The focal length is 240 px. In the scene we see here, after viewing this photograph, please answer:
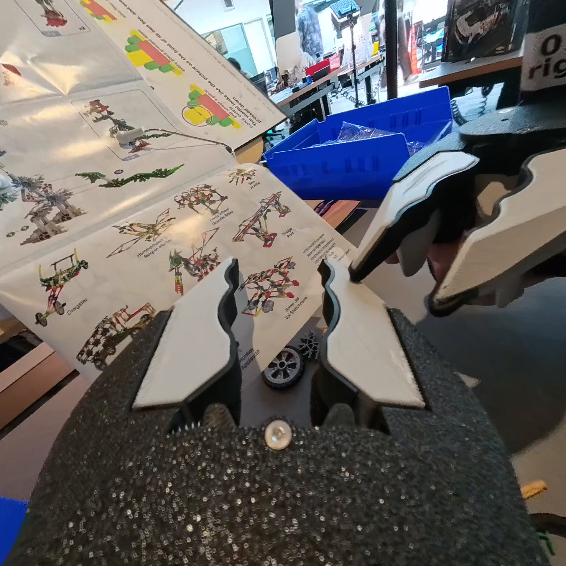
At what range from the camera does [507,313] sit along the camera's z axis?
0.683 ft

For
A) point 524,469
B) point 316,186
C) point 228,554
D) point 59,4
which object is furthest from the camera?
point 316,186

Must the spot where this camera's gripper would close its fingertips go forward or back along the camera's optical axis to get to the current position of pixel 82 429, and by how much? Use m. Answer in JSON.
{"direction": "back", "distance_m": 0.096}

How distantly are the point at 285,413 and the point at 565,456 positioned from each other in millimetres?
179

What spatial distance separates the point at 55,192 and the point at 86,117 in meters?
0.086

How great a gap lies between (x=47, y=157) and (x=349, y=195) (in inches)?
16.06

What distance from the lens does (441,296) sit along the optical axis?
0.260ft

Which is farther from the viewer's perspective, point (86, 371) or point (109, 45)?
point (109, 45)

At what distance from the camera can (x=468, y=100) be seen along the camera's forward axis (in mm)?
2191

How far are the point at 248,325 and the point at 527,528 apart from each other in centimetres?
11.6

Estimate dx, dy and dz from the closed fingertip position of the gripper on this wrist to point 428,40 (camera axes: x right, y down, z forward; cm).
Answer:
(240.6, -399.8, 378.4)

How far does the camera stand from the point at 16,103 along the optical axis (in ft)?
0.622

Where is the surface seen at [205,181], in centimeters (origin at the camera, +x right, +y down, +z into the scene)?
(-6.2, -8.0, 18.8)

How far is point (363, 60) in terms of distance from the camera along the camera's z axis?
8.503 feet

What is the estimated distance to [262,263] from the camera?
157 millimetres

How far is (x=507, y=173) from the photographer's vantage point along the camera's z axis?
0.130 m

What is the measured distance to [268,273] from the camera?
6.10 inches

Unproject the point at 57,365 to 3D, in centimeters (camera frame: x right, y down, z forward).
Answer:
(-34.9, 12.8, 36.8)

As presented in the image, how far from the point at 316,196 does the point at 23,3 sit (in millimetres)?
421

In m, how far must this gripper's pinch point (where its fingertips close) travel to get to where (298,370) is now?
0.124

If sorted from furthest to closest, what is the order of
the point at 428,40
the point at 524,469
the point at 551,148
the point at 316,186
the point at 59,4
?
the point at 428,40
the point at 316,186
the point at 59,4
the point at 524,469
the point at 551,148

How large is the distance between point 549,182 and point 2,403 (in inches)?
23.82

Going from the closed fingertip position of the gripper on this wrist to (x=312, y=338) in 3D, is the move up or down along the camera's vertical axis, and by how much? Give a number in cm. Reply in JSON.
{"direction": "down", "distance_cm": 7.4}

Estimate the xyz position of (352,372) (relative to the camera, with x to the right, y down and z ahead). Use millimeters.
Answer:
(20, 26, 69)

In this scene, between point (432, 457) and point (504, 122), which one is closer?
point (432, 457)

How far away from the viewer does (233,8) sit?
4.987 metres

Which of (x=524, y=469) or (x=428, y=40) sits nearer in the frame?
(x=524, y=469)
